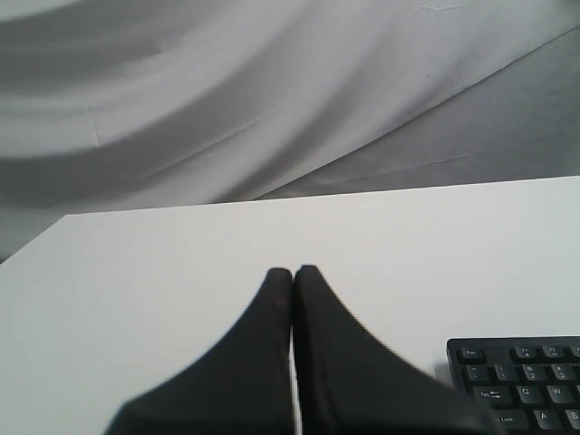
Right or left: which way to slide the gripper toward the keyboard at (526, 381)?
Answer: right
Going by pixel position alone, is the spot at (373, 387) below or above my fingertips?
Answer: below
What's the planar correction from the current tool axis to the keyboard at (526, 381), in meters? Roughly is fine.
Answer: right by 0.15 / down by 0.15
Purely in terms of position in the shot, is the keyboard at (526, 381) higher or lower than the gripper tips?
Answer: lower
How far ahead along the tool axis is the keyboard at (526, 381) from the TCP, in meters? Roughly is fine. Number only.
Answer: 0.13
